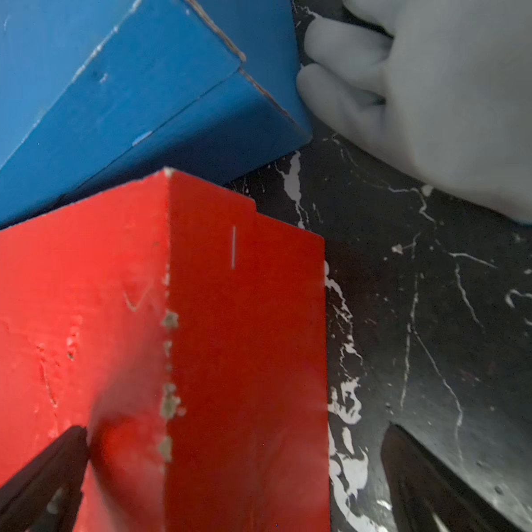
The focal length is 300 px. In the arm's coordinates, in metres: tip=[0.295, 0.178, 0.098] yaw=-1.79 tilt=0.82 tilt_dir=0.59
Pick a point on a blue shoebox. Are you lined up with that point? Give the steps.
Blue shoebox: pixel (85, 93)
Going straight down, the gripper lands at: (239, 439)
Offset right in the picture ≈ -0.055 m
Offset up in the picture ≈ 0.116 m
Picture right, in the arm's axes = (cos(yaw), sin(yaw)) = (cos(-1.79), sin(-1.79)) = (-0.217, -0.976)
Picture up, in the arm's axes = (-sin(yaw), cos(yaw)) = (0.976, -0.217)
Move = offset right · picture right + offset up · picture up = -0.055 · (-0.217, -0.976) + 0.116 · (0.976, -0.217) = (0.125, 0.029) m
New position = tip + move = (0.295, 0.178) + (0.125, 0.029) = (0.420, 0.207) m
Distance to move = √(0.125² + 0.029²) = 0.128 m
Lined up (within 0.02 m)? 0.128 ≥ 0.02, so no
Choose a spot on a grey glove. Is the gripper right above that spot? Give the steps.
Grey glove: pixel (514, 102)
Going straight down, the gripper lands at: (239, 439)
Offset right in the picture ≈ 0.075 m
Offset up in the picture ≈ 0.109 m
Picture right, in the arm's axes = (cos(yaw), sin(yaw)) = (cos(-1.79), sin(-1.79)) = (-0.217, -0.976)
Picture up, in the arm's axes = (-sin(yaw), cos(yaw)) = (0.976, -0.217)
Move = offset right · picture right + offset up · picture up = 0.075 · (-0.217, -0.976) + 0.109 · (0.976, -0.217) = (0.090, -0.097) m
New position = tip + move = (0.295, 0.178) + (0.090, -0.097) = (0.385, 0.081) m
Distance to move = √(0.090² + (-0.097)²) = 0.132 m
Lined up (within 0.02 m)? 0.132 ≥ 0.02, so no
